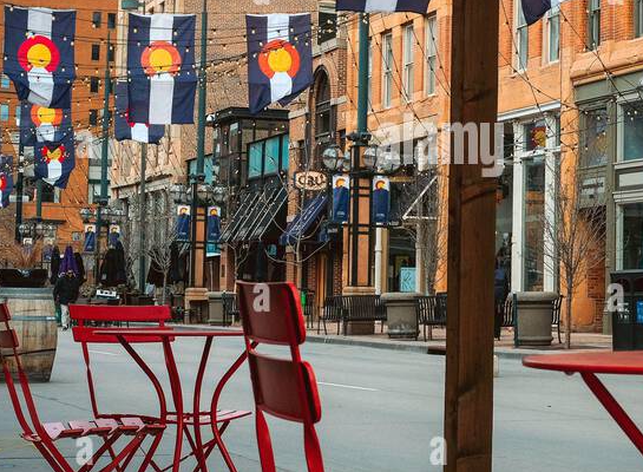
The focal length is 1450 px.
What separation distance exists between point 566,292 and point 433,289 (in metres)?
6.08

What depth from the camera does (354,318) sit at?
39.9 meters

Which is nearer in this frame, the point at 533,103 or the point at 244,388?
the point at 244,388

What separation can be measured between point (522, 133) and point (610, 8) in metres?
6.21

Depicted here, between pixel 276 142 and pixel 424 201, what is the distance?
1977cm

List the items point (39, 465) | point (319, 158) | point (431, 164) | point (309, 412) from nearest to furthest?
point (309, 412)
point (39, 465)
point (431, 164)
point (319, 158)

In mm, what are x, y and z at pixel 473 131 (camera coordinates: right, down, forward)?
(778, -534, 7364)

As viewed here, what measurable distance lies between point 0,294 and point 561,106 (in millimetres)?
25723

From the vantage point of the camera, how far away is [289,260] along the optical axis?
5853cm

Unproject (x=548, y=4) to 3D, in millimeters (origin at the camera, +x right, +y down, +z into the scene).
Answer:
(3087, -3164, 19523)

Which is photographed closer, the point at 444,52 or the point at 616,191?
the point at 616,191

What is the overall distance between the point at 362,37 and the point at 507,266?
384 inches

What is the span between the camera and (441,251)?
4917 cm

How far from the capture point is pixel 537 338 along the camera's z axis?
30.2m

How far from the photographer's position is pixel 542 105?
43082mm

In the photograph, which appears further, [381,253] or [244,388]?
[381,253]

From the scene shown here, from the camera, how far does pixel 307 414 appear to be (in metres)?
3.68

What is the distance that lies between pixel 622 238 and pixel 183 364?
17.4 meters

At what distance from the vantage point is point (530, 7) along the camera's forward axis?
64.7ft

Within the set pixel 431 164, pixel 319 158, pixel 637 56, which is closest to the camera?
pixel 637 56

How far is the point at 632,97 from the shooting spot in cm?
3803

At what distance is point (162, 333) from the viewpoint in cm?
682

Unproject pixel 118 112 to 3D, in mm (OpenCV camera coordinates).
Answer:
(-5363, -3283, 38970)
